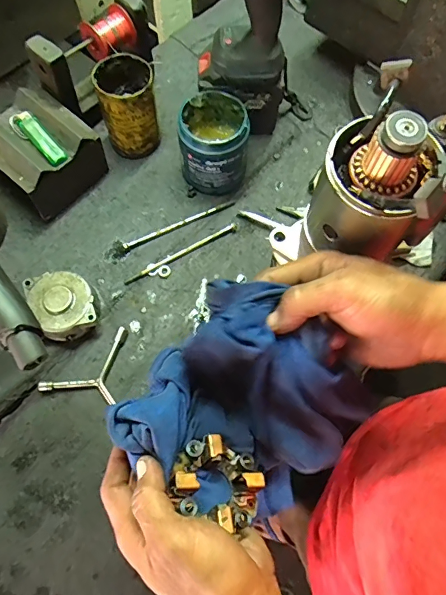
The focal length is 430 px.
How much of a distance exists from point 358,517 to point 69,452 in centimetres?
32.5

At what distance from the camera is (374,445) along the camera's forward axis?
496 mm

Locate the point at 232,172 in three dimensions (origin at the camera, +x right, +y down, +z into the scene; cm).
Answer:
(1.3, -17.0, 58.3)

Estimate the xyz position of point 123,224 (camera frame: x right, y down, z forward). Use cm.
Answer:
(-13.9, -10.2, 60.2)

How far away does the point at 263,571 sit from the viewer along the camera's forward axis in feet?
0.921

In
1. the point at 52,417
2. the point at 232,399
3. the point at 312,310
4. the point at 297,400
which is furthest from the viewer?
the point at 52,417

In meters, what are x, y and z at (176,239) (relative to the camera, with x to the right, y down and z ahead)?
(-0.064, -0.080, 0.595)

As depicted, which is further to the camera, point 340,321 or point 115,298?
point 115,298

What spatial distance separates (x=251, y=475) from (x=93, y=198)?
45.6 centimetres

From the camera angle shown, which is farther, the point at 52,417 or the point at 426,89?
the point at 426,89

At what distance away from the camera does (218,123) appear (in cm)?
60.6

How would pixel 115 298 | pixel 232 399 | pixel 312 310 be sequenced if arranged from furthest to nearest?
pixel 115 298 > pixel 232 399 > pixel 312 310

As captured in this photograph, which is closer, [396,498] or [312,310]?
[312,310]

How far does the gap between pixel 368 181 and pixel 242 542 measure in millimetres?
263

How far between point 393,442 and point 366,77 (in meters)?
0.536

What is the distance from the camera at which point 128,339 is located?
54.3cm

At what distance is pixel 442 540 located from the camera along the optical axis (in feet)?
0.962

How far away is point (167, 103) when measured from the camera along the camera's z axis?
68.0 centimetres

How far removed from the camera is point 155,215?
60.7 centimetres

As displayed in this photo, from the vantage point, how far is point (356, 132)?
1.000ft

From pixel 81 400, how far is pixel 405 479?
0.361 m

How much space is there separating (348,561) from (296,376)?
230mm

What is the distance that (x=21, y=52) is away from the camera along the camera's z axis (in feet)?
7.339
